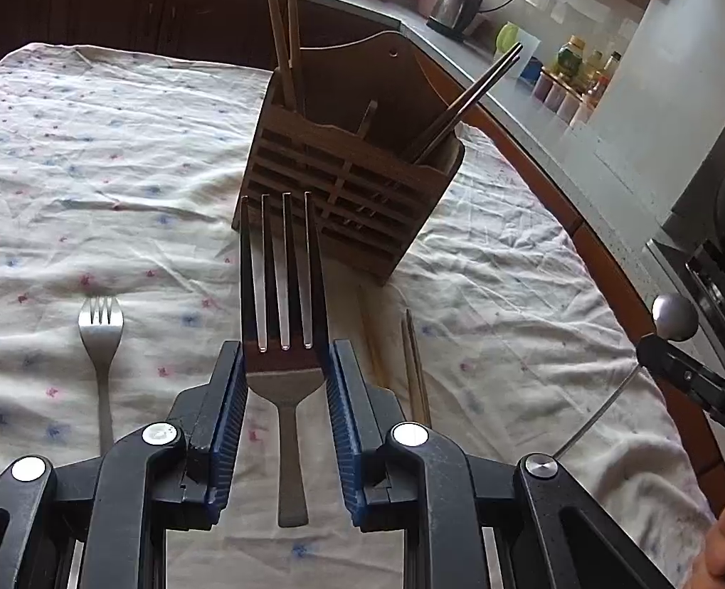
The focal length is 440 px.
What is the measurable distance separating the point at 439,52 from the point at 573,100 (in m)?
0.402

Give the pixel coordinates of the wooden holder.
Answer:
[346, 172]

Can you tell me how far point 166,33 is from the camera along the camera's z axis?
101.5cm

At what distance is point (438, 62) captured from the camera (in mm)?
1027

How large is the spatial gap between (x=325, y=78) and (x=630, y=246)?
1.788 feet

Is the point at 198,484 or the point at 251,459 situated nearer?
the point at 198,484

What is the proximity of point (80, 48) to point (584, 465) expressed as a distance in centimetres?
73.7

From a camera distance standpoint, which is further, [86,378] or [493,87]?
[493,87]

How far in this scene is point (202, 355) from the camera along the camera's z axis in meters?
0.264

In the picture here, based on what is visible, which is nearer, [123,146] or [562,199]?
[123,146]

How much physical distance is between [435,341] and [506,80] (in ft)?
3.481

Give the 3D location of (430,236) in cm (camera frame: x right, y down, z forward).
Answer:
(7.3, -6.1, 46.8)

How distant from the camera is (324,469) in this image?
0.251 metres

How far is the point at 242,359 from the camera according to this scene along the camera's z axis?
11.4 cm

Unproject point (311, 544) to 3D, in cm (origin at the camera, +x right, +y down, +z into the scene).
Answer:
(-2.2, 14.0, 21.6)

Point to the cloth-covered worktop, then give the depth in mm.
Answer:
(55,172), 298 mm

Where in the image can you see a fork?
(284, 287)

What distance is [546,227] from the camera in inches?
24.08

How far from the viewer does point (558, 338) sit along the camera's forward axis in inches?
17.33

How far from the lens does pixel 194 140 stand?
0.407 metres
